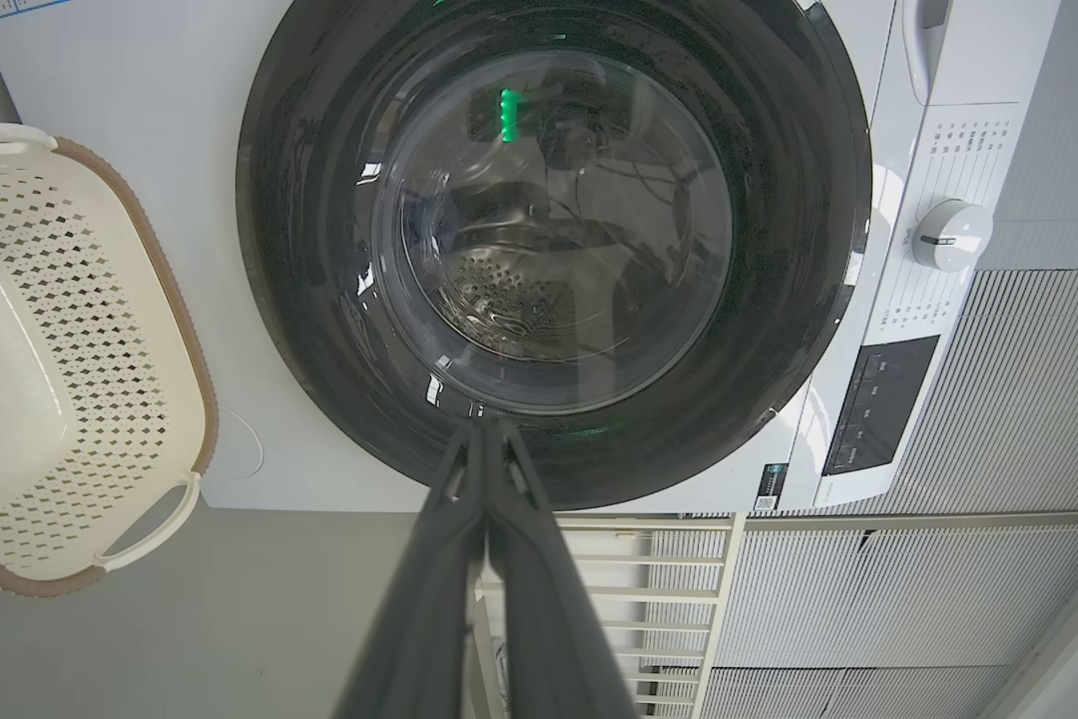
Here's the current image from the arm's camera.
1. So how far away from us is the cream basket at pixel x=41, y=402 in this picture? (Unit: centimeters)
40.7 centimeters
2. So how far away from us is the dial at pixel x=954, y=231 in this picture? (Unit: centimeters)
32.4 centimeters
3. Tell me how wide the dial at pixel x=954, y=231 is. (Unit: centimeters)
5.1 centimeters
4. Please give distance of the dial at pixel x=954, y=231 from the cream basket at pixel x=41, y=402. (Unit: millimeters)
729 millimeters
